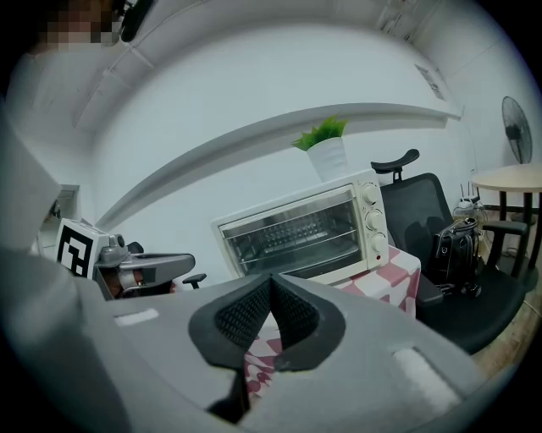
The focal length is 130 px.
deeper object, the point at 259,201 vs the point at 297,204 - The point at 259,201
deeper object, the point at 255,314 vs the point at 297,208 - The point at 297,208
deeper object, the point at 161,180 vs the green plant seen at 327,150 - The point at 161,180
